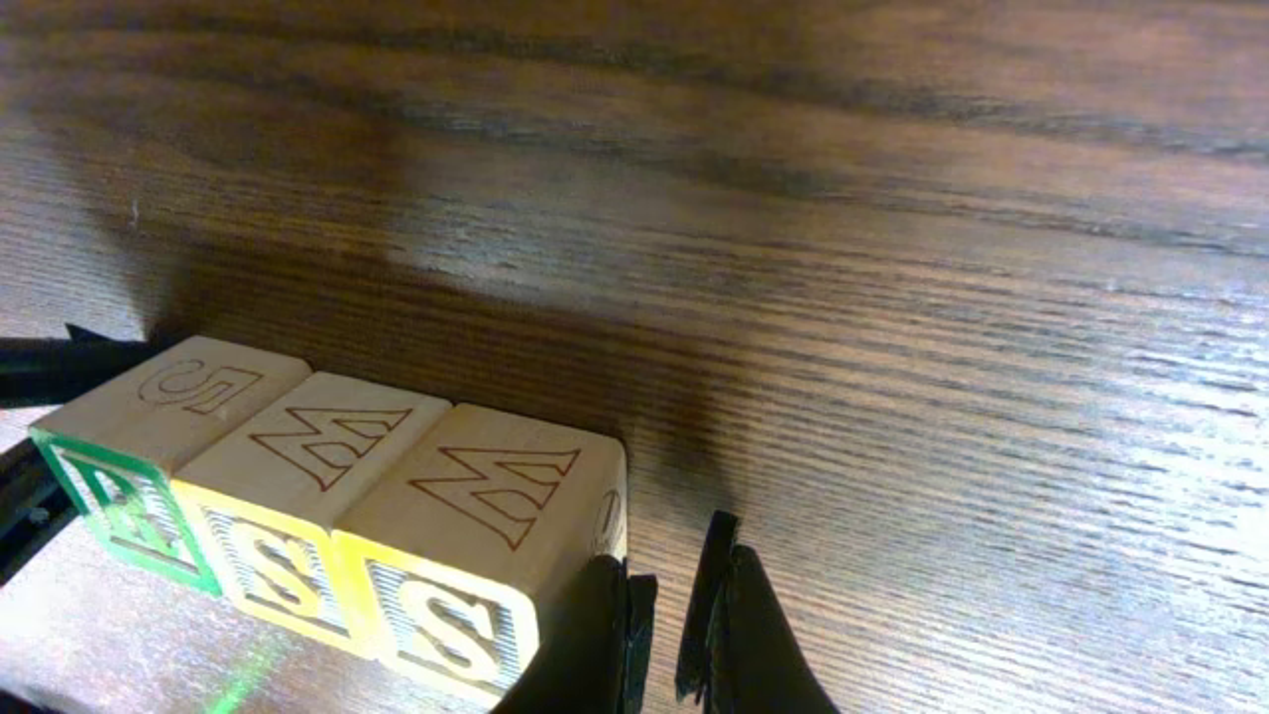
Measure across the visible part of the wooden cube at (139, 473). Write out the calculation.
Real size ≈ 3.9 cm
Endpoints: (109, 549), (196, 338)
Apparent size = √((196 − 109)² + (549 − 338)²) = 228 px
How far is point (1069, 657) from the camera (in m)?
0.09
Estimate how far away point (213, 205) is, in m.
0.11
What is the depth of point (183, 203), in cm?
11.0
